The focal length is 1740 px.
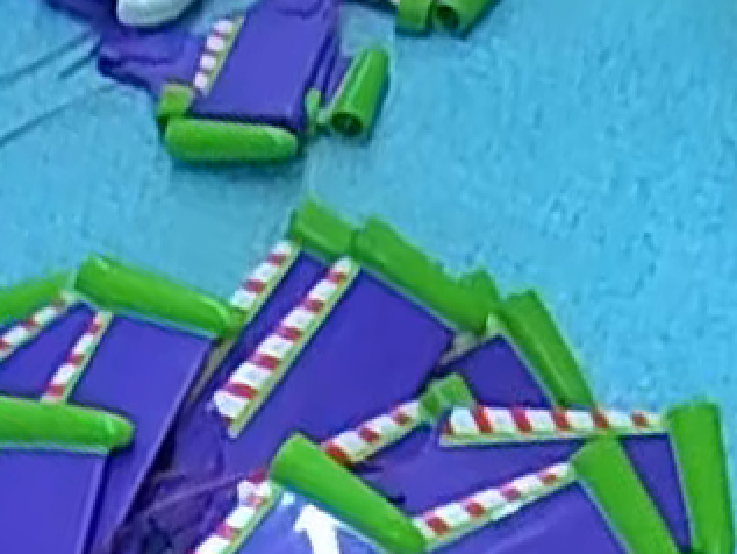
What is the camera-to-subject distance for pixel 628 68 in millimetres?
546

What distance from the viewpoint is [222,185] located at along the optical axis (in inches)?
19.81

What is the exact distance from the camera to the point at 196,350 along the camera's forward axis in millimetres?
410

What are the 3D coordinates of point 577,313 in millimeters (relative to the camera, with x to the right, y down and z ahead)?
(56, 10, 471)

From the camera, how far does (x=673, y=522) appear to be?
1.303 feet

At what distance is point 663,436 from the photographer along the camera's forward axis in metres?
0.41

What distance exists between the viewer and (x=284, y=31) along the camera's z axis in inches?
21.06

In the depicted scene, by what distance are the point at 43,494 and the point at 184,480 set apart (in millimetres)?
33

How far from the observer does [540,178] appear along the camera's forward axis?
512 mm

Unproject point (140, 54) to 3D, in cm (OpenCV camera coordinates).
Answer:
(-7.1, -6.9, 54.0)

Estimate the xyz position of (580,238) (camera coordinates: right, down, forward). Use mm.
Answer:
(59, -11, 494)

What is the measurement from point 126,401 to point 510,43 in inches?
8.05

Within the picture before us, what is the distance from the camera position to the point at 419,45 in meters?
0.55

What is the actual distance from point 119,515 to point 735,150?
23.2 centimetres

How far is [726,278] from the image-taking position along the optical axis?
483mm
